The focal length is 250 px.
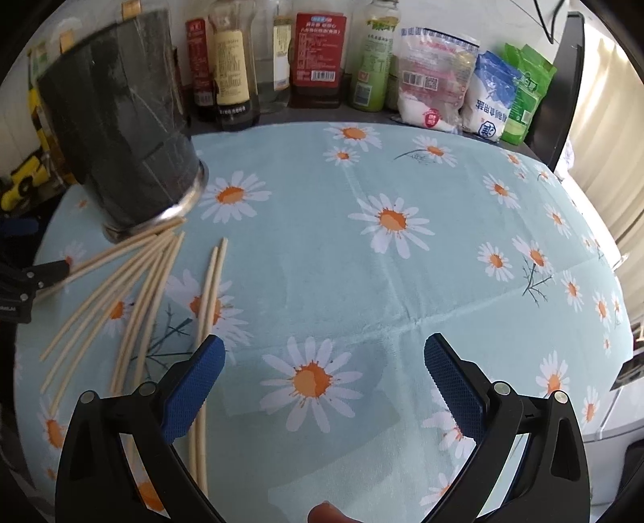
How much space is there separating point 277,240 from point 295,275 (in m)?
0.03

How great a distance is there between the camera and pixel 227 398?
0.377 ft

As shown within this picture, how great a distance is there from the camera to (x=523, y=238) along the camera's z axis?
0.20 metres

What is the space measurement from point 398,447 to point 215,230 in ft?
0.62

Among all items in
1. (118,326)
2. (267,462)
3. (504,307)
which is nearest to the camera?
(267,462)

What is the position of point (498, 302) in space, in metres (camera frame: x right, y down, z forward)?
(0.141, 0.028, 0.160)

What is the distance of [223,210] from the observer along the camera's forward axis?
18.2 centimetres

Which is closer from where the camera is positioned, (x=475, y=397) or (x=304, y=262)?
(x=475, y=397)

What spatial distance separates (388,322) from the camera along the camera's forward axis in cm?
14.6

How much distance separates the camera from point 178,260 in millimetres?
156

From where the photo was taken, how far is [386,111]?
31.0cm

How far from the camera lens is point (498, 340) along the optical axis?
0.14 meters

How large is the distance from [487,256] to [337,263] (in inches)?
5.35

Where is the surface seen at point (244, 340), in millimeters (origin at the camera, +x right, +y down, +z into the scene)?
(-44, 42, 133)

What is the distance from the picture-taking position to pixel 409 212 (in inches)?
7.79

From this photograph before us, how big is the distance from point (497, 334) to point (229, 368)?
184 millimetres
